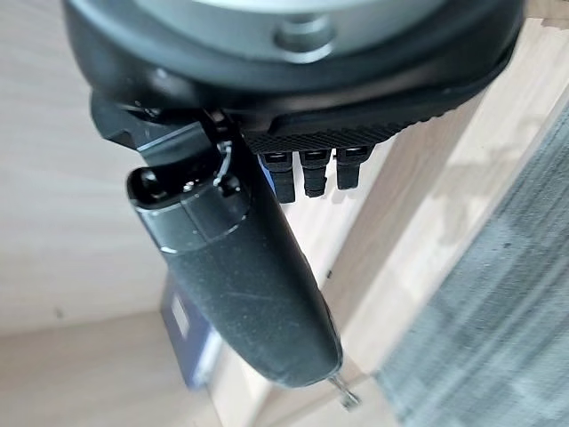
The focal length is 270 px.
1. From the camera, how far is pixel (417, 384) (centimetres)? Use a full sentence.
The range from the camera to pixel (417, 384) is 63.9 cm.
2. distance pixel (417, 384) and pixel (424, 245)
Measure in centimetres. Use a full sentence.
The actual distance between pixel (417, 384) and pixel (424, 245) is close to 34.3 cm.
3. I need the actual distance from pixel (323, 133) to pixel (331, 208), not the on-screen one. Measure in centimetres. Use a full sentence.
The direct distance between pixel (323, 133) and pixel (331, 208) works out to 21.5 cm.
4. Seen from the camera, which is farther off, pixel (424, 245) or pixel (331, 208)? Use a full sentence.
Comparing pixel (424, 245) with pixel (331, 208), the object at greater depth is pixel (424, 245).
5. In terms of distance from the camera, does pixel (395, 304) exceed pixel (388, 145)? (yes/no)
yes
